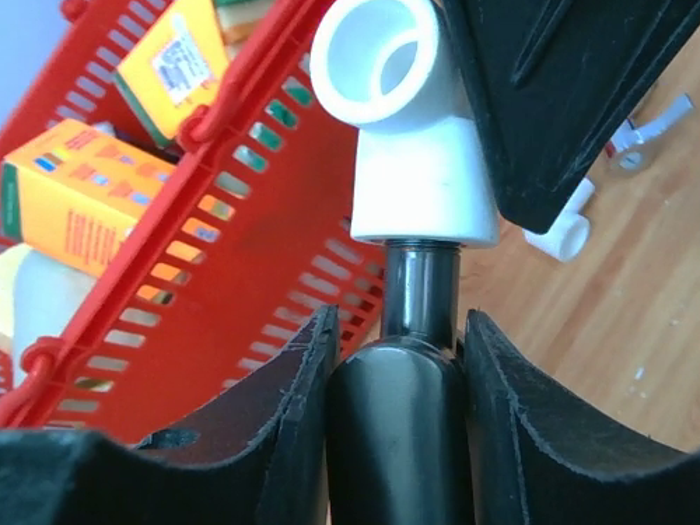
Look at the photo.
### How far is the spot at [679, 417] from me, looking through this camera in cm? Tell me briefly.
About 33cm.

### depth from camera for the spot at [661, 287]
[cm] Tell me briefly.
36cm, roughly.

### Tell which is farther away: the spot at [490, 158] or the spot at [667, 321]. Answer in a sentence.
The spot at [667, 321] is further away.

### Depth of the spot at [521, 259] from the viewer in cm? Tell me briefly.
Maybe 44cm.

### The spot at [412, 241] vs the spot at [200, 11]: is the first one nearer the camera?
yes

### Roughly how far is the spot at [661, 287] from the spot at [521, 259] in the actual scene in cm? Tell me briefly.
About 10cm apart.

